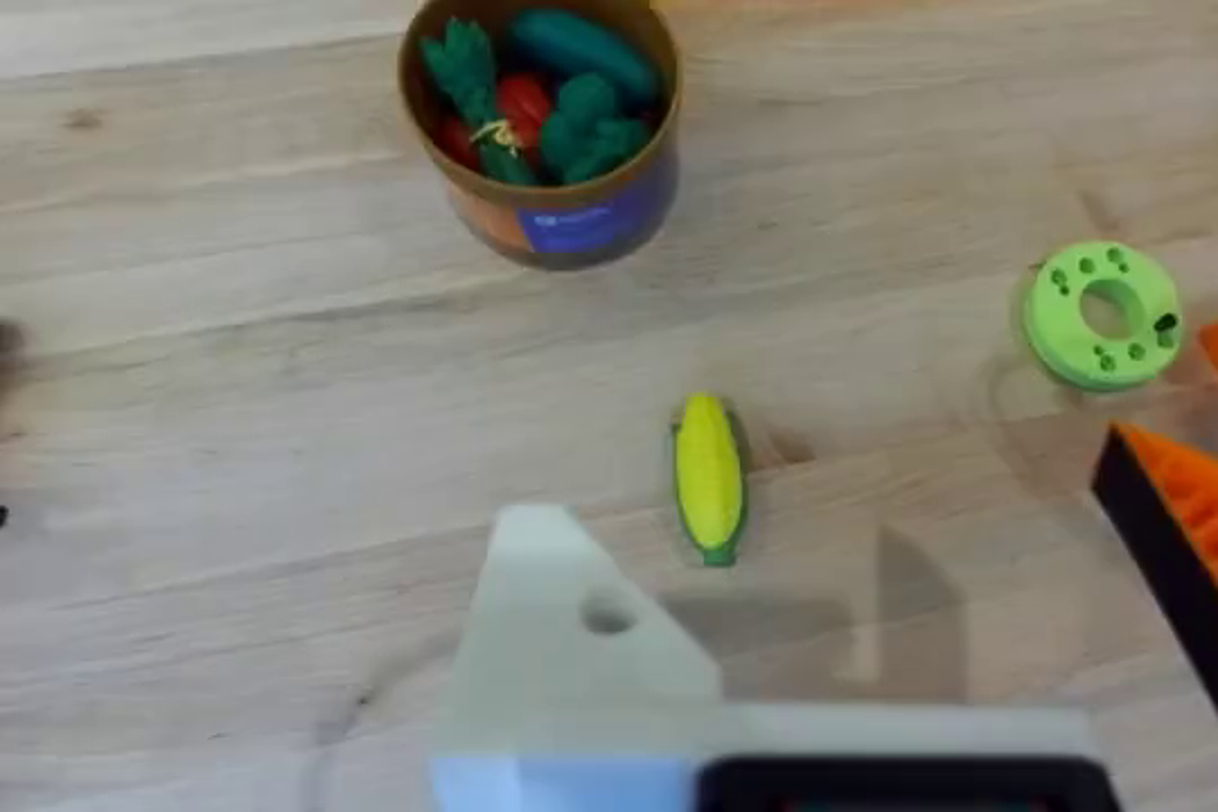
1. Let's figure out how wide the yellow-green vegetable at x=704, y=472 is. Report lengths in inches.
roughly 1.5 in
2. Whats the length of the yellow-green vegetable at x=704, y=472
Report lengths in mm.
roughly 88 mm
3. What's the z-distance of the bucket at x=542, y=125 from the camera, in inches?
roughly 17.0 in
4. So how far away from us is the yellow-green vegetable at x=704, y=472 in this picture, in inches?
roughly 16.6 in
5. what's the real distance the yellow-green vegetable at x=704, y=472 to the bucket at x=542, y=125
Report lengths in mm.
roughly 201 mm
